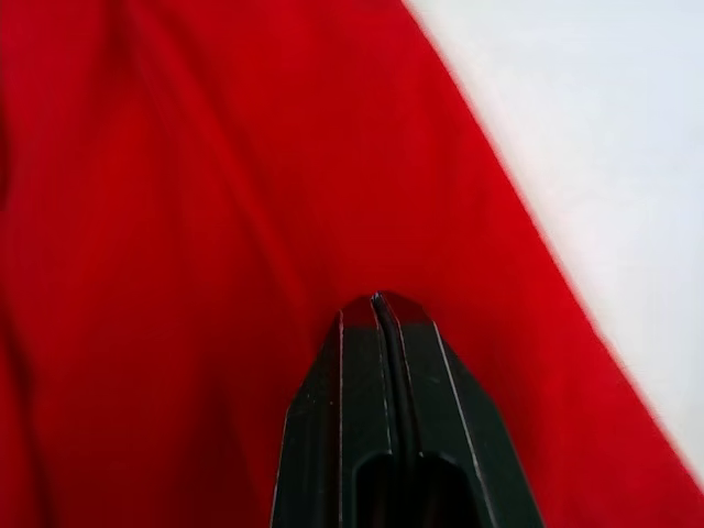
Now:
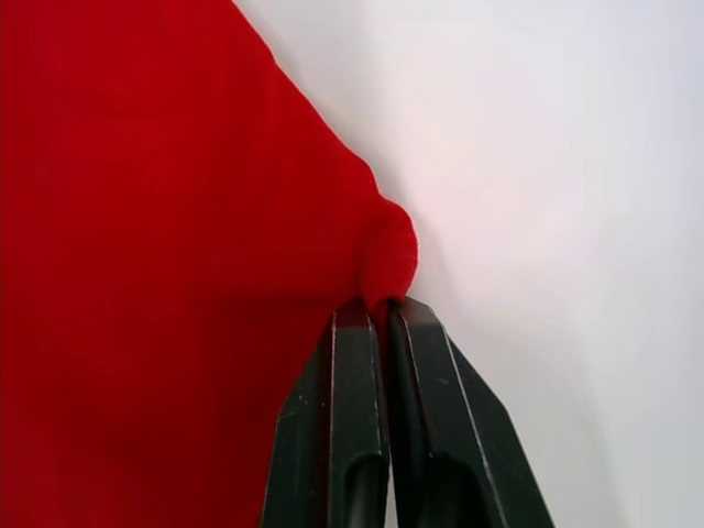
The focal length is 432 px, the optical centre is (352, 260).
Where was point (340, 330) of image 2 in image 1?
on the gripper
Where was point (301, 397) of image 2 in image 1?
on the gripper
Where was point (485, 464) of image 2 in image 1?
on the gripper
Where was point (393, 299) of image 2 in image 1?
on the gripper
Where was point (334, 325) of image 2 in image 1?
on the gripper
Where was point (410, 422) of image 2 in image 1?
on the gripper
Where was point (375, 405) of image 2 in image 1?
on the gripper
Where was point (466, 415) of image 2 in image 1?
on the gripper
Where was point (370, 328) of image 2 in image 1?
on the gripper
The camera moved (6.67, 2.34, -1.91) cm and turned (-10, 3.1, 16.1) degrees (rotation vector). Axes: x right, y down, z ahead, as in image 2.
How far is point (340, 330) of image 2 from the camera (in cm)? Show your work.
Match in image 1: it moves with the camera, so can't triangulate
Estimated depth ≈ 7.3 cm
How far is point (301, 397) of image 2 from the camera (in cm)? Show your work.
Match in image 1: it moves with the camera, so can't triangulate
Estimated depth ≈ 6.4 cm
